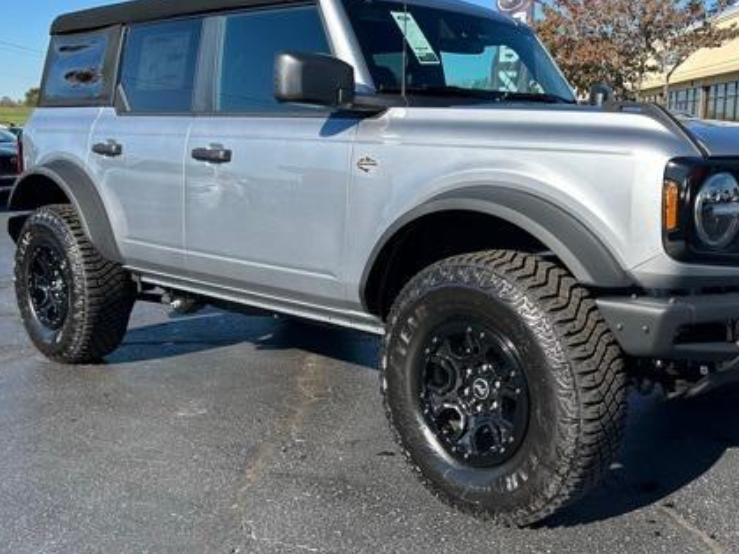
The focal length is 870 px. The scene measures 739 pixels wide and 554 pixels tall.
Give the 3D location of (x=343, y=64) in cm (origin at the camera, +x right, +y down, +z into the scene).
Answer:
(-10, -81, 329)

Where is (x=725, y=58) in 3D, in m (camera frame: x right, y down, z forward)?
(12.33, -7.56, 29.09)

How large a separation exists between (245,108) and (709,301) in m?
2.31

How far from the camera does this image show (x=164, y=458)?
384 cm

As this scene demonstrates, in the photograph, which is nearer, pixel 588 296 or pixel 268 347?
pixel 588 296

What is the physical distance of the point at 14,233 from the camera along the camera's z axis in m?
5.60

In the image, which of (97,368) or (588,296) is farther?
(97,368)

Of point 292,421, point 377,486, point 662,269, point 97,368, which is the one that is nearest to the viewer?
point 662,269

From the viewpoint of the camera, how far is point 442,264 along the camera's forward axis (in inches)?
125

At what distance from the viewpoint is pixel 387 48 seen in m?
3.74

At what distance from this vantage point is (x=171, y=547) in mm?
3025

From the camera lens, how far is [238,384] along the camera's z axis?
4867mm

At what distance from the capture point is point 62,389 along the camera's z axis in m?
4.82

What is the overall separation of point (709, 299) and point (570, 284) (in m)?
0.45

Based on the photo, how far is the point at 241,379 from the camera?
4.96 m

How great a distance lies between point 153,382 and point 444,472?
2276 millimetres

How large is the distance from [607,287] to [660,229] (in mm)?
255

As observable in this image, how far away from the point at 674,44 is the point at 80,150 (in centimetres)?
2019

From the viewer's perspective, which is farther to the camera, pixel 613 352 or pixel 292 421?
pixel 292 421

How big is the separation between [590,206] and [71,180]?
3.23m

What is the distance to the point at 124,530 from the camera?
10.4 ft

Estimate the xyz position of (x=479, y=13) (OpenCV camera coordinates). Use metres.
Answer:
(0.55, -1.33, 4.32)

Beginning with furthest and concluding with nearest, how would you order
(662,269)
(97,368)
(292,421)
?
(97,368)
(292,421)
(662,269)
